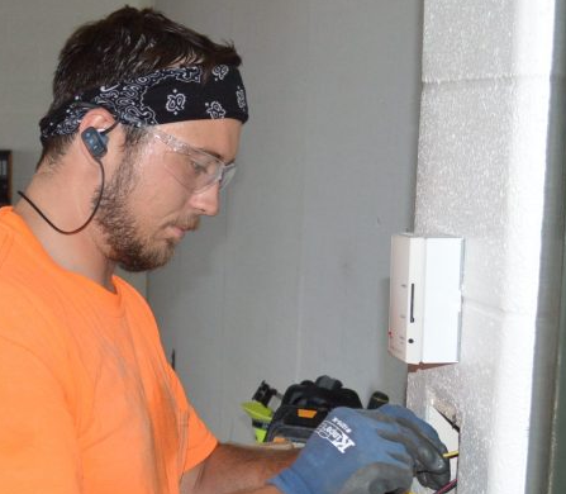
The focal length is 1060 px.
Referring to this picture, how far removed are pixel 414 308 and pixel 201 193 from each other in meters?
0.32

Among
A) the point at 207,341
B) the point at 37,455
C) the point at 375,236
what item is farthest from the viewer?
the point at 207,341

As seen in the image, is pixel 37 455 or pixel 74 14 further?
pixel 74 14

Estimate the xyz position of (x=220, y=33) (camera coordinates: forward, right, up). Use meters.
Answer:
(4.11, -0.24, 0.81)

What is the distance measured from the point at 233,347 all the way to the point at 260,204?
2.13 ft

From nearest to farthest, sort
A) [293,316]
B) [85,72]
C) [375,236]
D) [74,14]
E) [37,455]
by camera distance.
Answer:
[37,455], [85,72], [375,236], [293,316], [74,14]

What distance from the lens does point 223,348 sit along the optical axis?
3.98 m

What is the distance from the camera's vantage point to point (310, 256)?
2.90 metres

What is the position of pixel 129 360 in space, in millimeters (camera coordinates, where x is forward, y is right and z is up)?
(1205, -176, -130)

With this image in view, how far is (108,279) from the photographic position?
4.16ft

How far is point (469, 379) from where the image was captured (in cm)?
107

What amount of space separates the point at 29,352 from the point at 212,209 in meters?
0.35

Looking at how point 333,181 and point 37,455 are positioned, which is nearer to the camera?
point 37,455

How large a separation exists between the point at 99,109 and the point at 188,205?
0.50ft

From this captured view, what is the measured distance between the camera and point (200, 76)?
126cm

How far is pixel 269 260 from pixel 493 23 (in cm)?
233

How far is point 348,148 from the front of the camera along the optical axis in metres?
2.64

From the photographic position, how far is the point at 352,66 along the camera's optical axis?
2612mm

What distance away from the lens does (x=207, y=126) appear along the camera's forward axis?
125 centimetres

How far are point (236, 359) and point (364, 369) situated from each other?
1.32 meters

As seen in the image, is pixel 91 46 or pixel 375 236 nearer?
pixel 91 46

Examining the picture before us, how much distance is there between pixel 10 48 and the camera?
6.50 metres

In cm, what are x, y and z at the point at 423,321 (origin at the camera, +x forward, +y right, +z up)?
(108, 14, -8)
